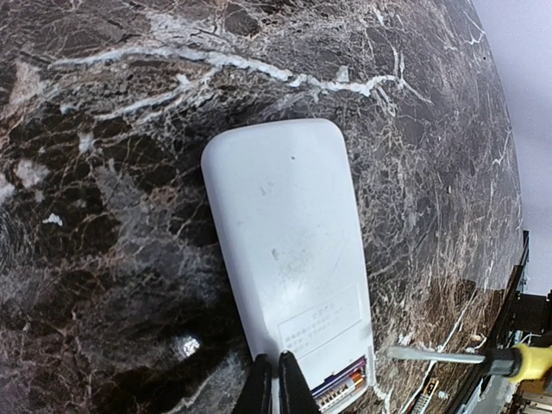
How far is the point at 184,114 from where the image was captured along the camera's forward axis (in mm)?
95

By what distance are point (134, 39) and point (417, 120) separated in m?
0.17

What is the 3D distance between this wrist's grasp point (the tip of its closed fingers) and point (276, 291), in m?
0.03

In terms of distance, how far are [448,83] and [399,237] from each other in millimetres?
164

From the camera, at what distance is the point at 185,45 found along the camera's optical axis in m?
0.09

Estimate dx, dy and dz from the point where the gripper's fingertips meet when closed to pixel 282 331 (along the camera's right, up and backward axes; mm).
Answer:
(2, 12, -2)

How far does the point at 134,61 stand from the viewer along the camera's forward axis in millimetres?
85

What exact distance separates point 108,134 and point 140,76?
0.075ft

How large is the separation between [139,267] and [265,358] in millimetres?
49

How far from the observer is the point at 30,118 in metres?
0.07

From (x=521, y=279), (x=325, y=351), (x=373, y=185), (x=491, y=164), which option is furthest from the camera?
(x=521, y=279)

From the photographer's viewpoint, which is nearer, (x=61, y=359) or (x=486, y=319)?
(x=61, y=359)

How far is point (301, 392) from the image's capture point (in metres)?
0.07

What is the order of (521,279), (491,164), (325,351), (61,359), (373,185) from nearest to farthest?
(61,359) < (325,351) < (373,185) < (491,164) < (521,279)

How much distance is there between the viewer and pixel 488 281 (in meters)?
0.28

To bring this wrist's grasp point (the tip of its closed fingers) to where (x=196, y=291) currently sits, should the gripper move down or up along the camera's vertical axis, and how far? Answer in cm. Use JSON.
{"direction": "up", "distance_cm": 2.6}

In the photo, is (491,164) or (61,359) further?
(491,164)

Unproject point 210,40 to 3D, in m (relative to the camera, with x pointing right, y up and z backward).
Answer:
(-0.022, 0.064, -0.099)

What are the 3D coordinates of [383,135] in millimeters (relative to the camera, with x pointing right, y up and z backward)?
(64, 40, -153)

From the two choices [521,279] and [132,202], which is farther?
[521,279]

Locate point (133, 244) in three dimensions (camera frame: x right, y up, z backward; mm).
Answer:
(-42, -11, -86)

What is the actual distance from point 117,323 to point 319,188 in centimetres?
8.1

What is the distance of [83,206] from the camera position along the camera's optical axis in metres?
0.08

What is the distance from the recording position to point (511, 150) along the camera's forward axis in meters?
0.36

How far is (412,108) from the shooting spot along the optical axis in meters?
0.17

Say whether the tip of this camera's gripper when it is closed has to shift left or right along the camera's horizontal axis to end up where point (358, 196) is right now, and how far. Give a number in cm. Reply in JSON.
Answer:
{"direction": "right", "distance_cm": 4.1}
